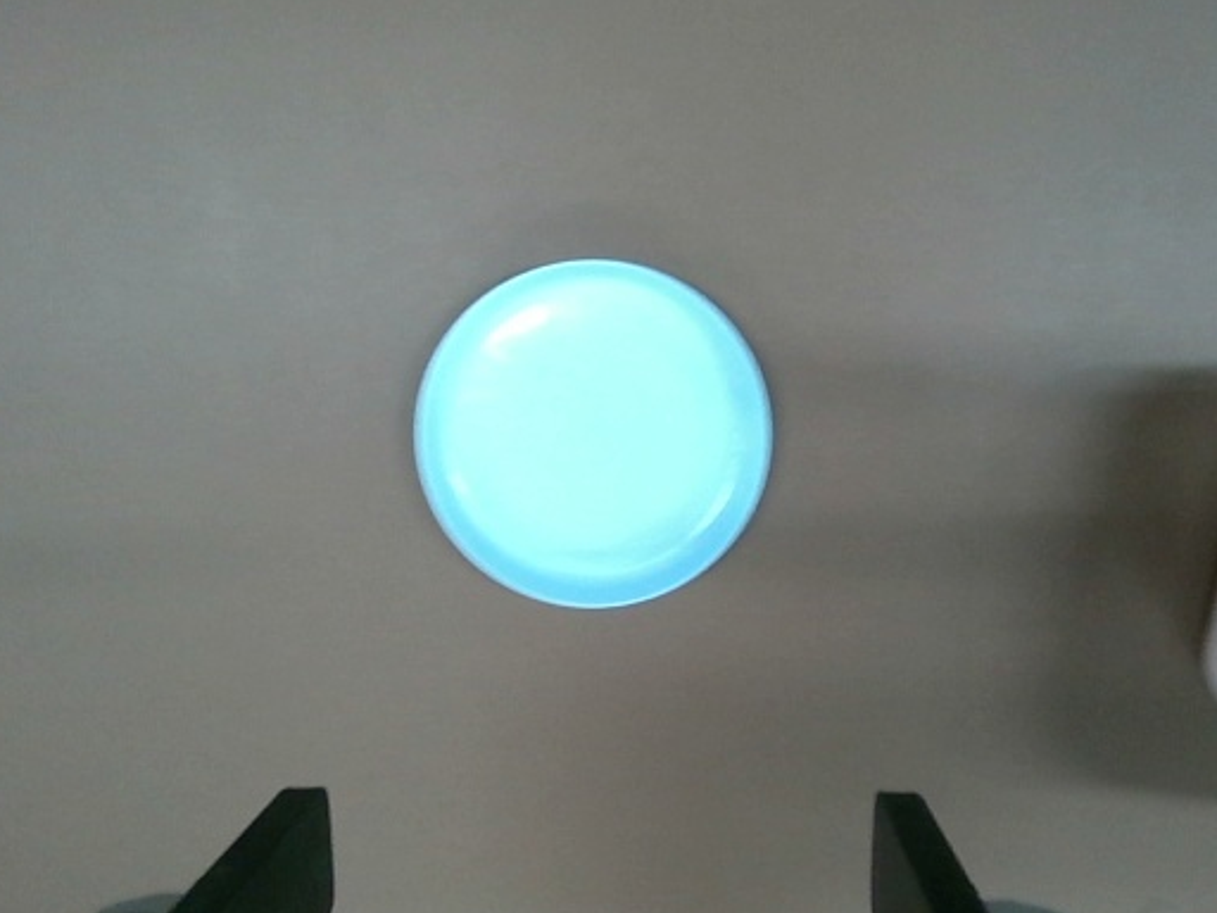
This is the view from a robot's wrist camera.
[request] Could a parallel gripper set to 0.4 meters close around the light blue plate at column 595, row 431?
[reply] Yes.
